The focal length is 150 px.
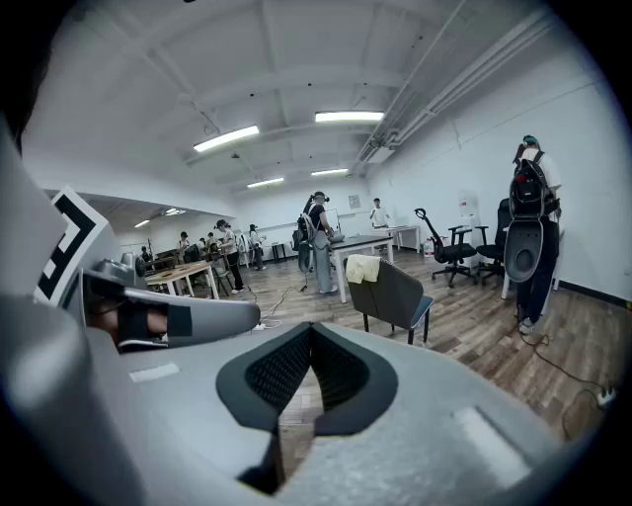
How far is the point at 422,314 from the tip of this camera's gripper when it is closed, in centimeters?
88.7

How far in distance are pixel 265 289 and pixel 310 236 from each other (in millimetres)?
1514

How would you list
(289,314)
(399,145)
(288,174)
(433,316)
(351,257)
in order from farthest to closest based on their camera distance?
1. (288,174)
2. (399,145)
3. (289,314)
4. (433,316)
5. (351,257)

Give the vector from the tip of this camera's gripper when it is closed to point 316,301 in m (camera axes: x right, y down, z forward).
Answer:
(0.050, 0.650, 1.860)

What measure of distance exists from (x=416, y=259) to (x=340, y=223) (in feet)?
10.704

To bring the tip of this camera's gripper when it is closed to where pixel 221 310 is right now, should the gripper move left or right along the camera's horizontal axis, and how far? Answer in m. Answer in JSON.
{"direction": "left", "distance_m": 0.056}

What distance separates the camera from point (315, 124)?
273.6cm

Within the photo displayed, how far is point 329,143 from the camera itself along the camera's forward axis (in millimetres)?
3676

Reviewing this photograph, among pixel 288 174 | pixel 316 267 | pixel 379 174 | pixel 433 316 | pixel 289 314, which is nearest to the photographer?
pixel 433 316

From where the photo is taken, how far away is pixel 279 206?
5.467 metres

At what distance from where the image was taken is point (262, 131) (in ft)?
9.137

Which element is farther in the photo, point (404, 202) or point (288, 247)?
point (288, 247)

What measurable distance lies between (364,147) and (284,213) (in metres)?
3.498

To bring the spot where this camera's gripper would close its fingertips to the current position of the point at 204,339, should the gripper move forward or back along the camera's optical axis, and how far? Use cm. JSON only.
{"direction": "back", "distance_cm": 3.3}

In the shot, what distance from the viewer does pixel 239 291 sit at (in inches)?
113.23

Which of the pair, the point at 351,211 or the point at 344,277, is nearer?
the point at 344,277

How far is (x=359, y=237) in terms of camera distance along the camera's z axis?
2.299m

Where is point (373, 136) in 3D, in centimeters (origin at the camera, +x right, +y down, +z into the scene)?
(140.4, -263.2, 284.5)

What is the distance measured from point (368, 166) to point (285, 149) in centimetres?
327.9

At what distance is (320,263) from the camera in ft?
7.094

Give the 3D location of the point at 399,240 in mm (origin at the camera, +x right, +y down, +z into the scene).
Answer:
(2615, -289, 4168)

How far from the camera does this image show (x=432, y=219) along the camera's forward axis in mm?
2757

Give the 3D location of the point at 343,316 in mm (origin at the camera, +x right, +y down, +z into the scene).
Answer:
(323, 721, 1522)

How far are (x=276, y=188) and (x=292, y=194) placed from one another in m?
0.691

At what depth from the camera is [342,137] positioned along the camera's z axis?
344.9 cm

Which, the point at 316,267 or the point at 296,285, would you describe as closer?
the point at 316,267

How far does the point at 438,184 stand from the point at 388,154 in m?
1.797
